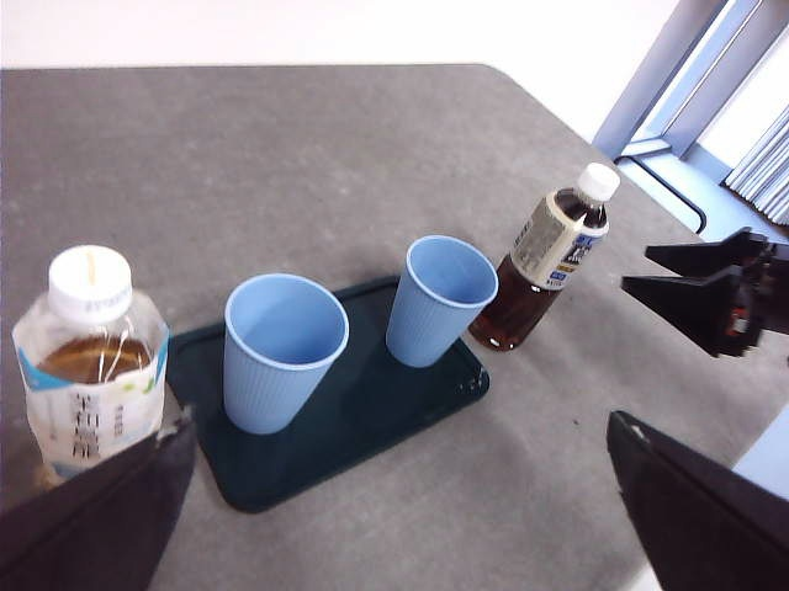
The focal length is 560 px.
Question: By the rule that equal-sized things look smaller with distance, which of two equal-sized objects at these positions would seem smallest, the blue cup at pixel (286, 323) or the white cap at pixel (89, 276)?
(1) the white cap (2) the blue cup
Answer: (2)

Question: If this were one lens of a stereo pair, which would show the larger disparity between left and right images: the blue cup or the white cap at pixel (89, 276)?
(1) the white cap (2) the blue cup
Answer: (1)

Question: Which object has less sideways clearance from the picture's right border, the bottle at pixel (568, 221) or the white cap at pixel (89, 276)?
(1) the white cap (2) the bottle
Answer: (2)

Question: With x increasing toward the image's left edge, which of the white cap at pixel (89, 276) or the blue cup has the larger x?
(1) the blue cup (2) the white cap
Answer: (2)

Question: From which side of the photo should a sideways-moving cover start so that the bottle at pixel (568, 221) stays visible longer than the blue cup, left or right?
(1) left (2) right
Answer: (1)

